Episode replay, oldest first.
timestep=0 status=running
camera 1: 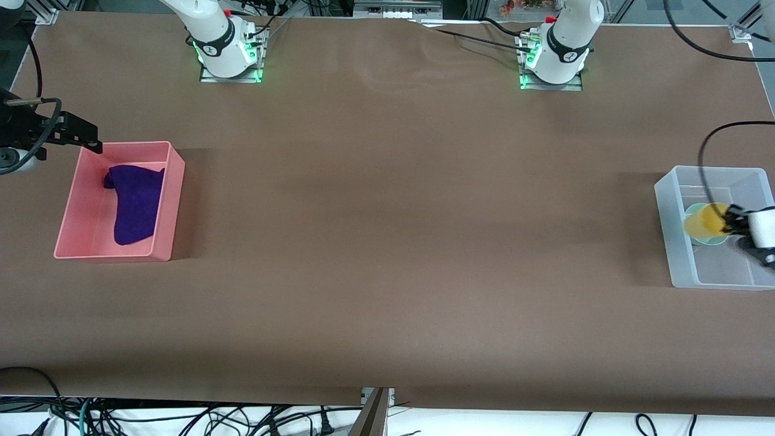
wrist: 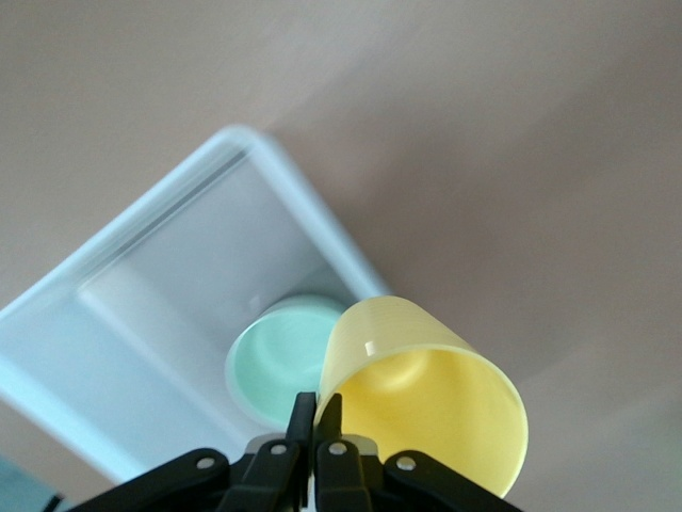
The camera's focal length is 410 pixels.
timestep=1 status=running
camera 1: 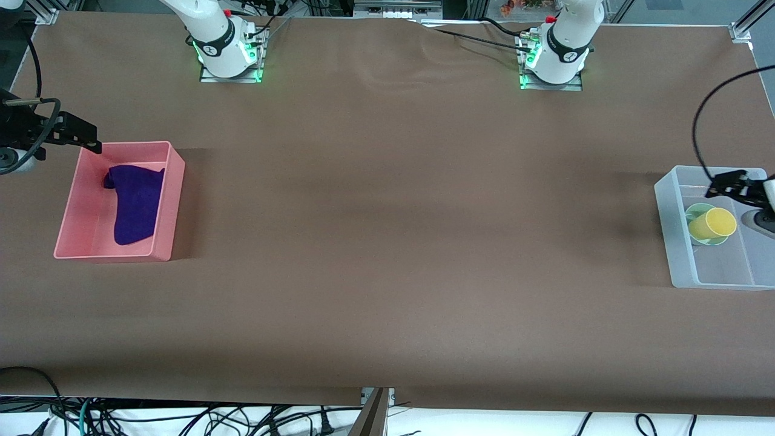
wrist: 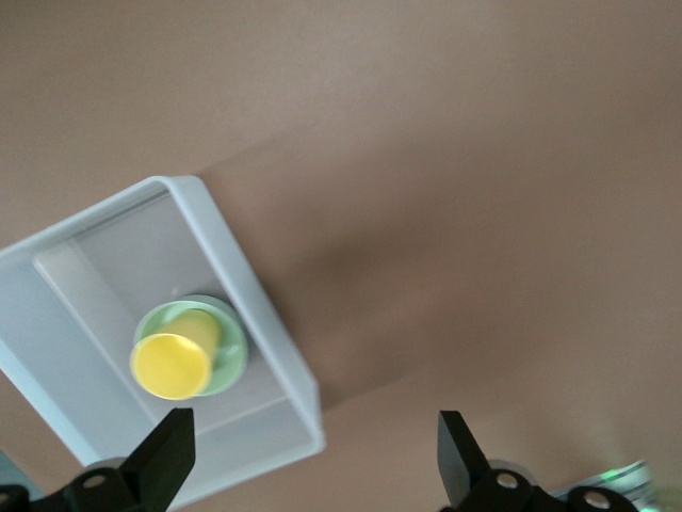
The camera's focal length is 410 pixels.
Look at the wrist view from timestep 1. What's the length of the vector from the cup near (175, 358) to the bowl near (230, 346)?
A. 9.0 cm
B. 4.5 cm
A
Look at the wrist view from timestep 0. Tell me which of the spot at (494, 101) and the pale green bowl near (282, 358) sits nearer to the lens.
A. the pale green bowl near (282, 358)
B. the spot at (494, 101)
B
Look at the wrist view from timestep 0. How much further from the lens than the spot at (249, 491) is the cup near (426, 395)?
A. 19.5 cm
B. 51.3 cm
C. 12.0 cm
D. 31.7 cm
C
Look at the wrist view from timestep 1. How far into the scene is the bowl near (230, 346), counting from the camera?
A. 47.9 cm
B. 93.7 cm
A
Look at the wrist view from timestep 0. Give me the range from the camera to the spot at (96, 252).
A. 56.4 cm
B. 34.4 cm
B
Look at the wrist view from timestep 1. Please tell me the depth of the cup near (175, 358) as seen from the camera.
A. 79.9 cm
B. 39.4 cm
B
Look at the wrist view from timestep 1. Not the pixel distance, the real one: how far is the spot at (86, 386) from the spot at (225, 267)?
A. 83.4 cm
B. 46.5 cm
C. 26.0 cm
C
